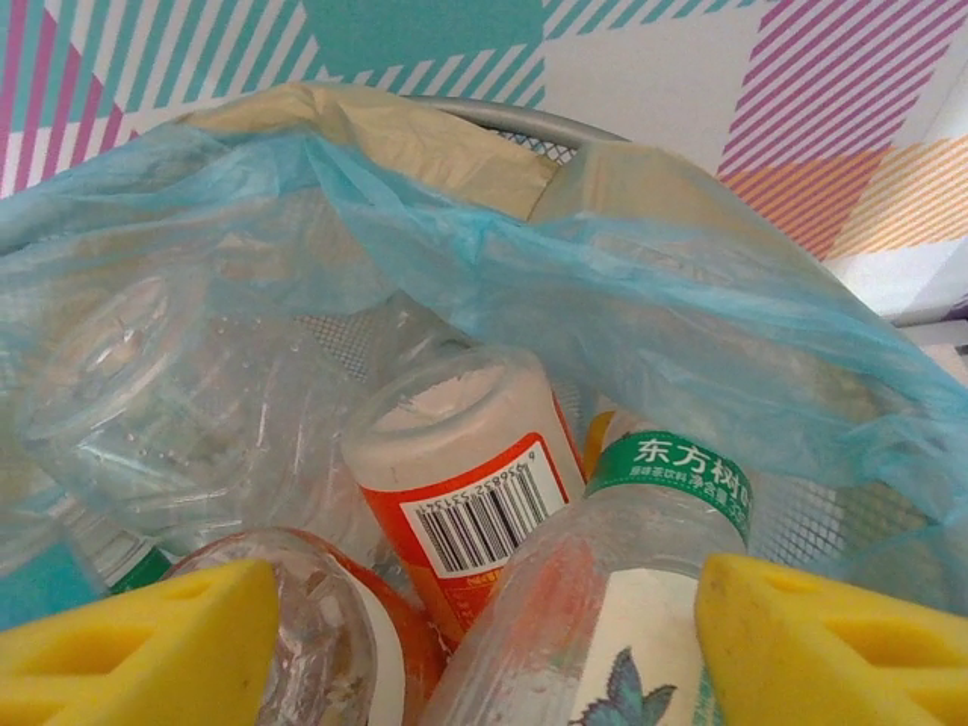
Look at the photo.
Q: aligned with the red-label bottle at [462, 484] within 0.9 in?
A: Yes.
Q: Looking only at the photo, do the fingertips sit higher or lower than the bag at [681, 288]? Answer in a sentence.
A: The fingertips are lower in the photo.
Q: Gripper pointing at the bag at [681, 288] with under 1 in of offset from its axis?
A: No.
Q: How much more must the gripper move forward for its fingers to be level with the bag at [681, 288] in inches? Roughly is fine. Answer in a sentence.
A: The along-axis distance from the fingertips to the bag at [681, 288] works out to 2 in.
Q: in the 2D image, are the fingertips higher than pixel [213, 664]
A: Yes.
